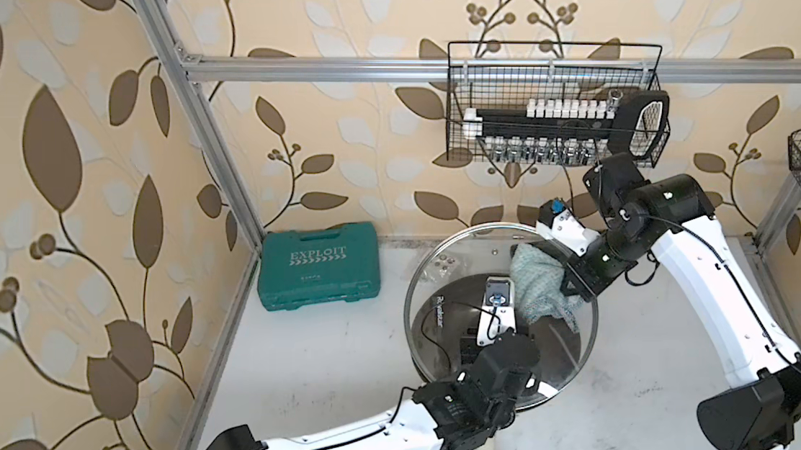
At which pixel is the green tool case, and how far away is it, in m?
(341, 260), 1.125 m
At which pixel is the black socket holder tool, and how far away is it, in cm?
(628, 125), 85.1 cm
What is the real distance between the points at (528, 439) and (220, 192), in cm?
81.2
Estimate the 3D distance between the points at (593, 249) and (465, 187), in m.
0.499
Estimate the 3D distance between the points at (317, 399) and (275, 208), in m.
0.483
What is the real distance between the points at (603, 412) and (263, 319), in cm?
70.0
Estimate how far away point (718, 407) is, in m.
0.568
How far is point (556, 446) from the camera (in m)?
0.917
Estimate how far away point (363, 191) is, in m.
1.167
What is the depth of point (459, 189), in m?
1.144
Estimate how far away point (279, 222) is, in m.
1.223
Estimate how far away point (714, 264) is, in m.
0.562
